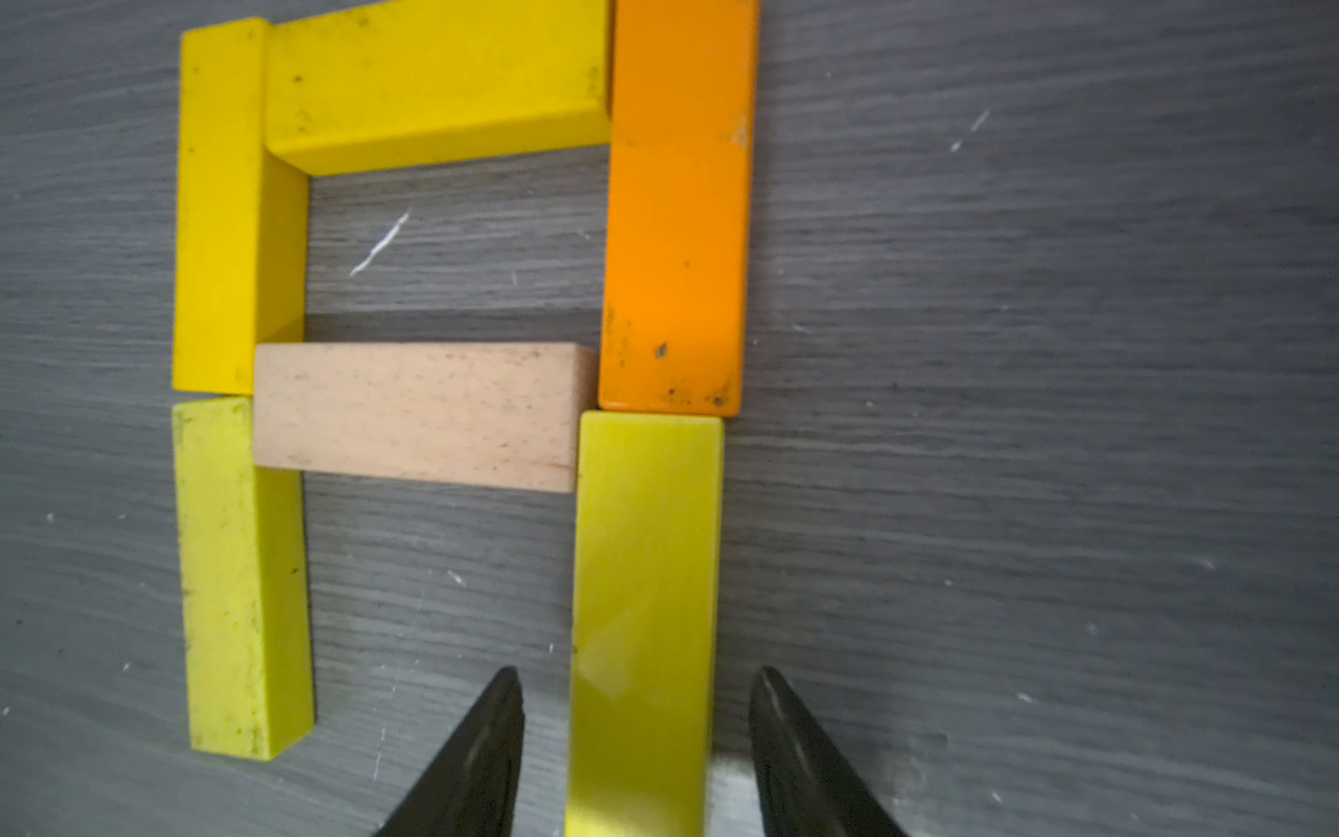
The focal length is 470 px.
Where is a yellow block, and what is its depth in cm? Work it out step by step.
Position in the image: (645, 551)
Edges: (574, 623), (715, 629)
Size in the image = √((715 − 574)² + (629 − 623)²) = 141 px
Real size ≈ 2.7 cm
Distance from the camera = focal length × real size / size in the image = 470 × 2.7 / 141 = 9.0 cm
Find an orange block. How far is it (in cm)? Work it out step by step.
Position in the image: (677, 209)
Edges: (609, 202), (749, 209)
Size in the image = √((749 − 609)² + (209 − 202)²) = 140 px
Real size ≈ 2.7 cm
Distance from the camera = focal length × real size / size in the image = 470 × 2.7 / 140 = 9.1 cm
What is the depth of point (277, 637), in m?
0.124
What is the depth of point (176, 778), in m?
0.150
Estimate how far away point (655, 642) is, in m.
0.086
